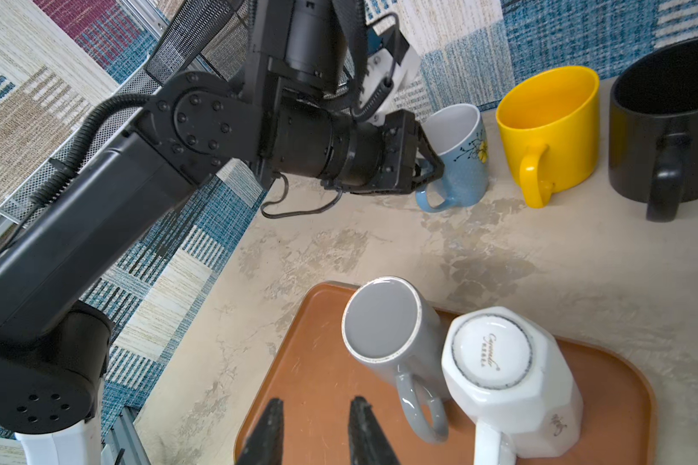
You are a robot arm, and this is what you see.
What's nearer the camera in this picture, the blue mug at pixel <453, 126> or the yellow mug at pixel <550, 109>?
The yellow mug
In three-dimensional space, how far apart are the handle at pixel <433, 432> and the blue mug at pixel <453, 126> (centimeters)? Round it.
About 33cm
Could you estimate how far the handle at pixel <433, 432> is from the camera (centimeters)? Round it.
About 22cm
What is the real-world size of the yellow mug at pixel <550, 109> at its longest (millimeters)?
About 117mm
